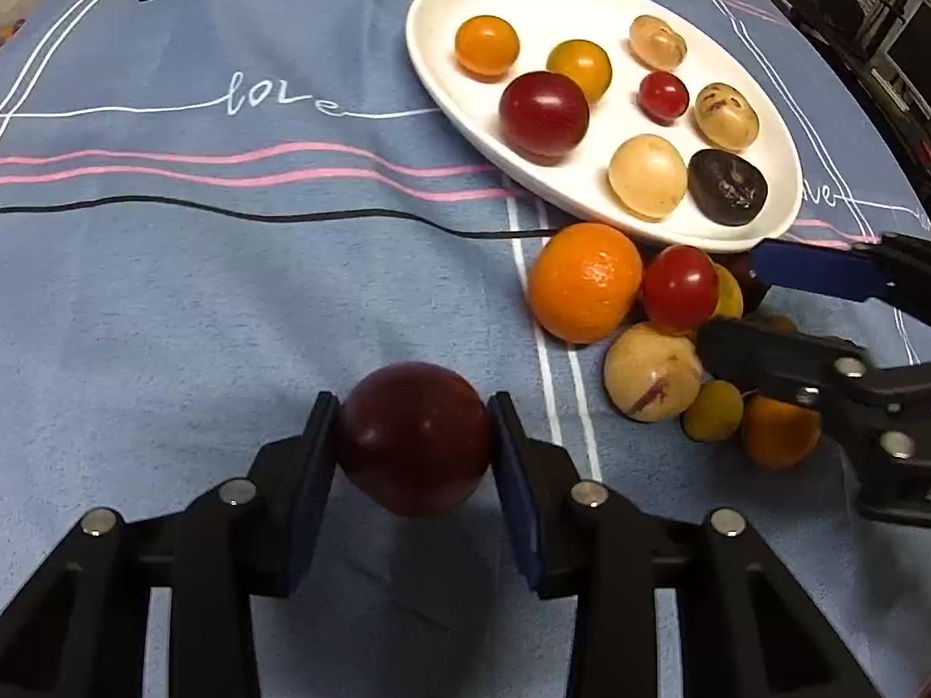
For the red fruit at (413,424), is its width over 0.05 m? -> no
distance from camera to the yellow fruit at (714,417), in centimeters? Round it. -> That's 15 cm.
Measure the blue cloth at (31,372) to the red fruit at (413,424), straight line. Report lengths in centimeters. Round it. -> roughly 16 cm
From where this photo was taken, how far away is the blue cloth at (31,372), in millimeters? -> Around 144 mm.
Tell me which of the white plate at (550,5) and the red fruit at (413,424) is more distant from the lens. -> The white plate is more distant.
